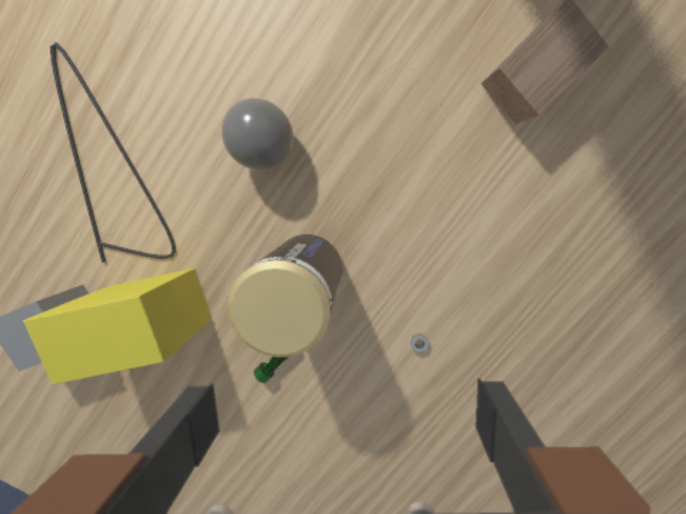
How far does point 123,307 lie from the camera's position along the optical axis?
271 millimetres

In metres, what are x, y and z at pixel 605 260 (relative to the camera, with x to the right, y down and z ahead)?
(0.258, 0.004, 0.322)

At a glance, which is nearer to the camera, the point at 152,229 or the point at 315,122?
the point at 315,122

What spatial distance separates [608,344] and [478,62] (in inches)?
12.13

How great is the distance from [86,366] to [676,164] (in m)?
0.533

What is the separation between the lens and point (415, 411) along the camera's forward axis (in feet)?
1.215

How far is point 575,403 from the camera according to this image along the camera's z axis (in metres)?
0.356

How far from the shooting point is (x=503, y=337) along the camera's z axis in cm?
34.6

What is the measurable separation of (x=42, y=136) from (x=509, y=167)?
425 mm

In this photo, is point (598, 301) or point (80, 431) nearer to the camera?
point (598, 301)

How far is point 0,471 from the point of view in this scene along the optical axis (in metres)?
0.418

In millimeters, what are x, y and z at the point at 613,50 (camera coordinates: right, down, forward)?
(235, -179, 284)

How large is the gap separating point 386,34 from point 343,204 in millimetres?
150

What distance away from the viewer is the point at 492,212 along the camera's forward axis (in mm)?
320

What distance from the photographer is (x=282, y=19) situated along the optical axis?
0.300 metres

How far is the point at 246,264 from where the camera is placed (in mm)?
348
